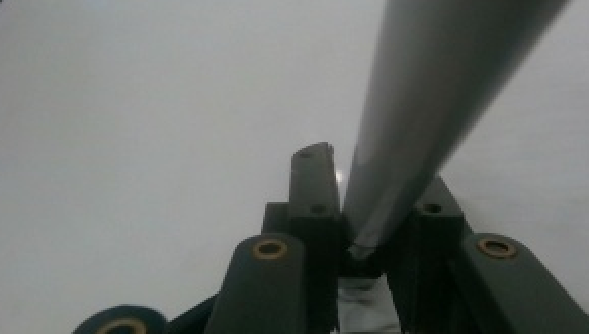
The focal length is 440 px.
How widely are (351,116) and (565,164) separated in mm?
59

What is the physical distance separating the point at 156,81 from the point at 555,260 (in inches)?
6.42

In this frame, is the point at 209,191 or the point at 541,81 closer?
the point at 541,81

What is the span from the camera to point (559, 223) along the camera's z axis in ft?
0.32

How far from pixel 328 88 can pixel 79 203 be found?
11.9 cm

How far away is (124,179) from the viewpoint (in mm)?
181

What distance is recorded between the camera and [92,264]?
0.569ft

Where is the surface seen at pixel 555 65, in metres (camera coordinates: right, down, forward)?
(0.067, -0.026, 0.108)

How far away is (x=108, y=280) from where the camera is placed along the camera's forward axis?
0.17 meters

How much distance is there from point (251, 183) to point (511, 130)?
80 mm

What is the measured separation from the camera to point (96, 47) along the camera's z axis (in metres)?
0.23

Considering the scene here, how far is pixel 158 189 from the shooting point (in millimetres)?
169

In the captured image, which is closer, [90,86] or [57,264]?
[57,264]

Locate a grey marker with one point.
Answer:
(454, 35)

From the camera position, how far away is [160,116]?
0.600ft

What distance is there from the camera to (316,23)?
0.513 ft

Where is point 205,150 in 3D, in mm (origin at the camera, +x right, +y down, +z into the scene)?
(-32, -6, 163)

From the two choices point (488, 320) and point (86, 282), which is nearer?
point (488, 320)
